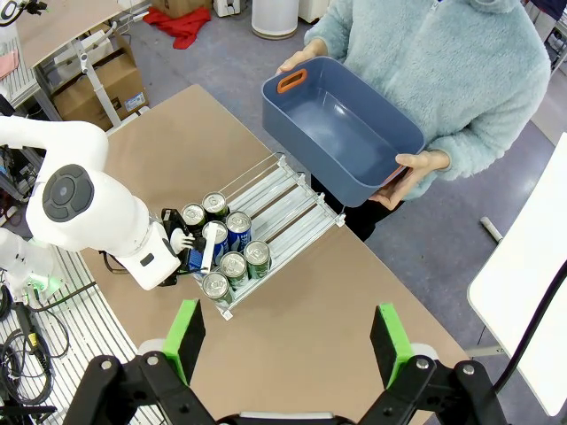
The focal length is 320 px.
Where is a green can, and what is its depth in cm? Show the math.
Location: (257, 251)
Edges: (247, 262), (269, 256)
Size in the image = √((269 − 247)² + (262 − 256)²) = 23 px
True size ≈ 4.5 cm
Distance = focal length × true size ÷ size in the image = 320 × 4.5 ÷ 23 = 62.6 cm
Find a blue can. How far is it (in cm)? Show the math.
Location: (239, 223)
Edges: (228, 231), (251, 231)
Size in the image = 251 − 228 = 23 px
True size ≈ 4.8 cm
Distance = focal length × true size ÷ size in the image = 320 × 4.8 ÷ 23 = 66.8 cm
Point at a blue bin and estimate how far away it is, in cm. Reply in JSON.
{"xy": [328, 117], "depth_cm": 67.8}
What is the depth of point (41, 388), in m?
0.678
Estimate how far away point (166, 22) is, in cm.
238.5
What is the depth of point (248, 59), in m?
2.260
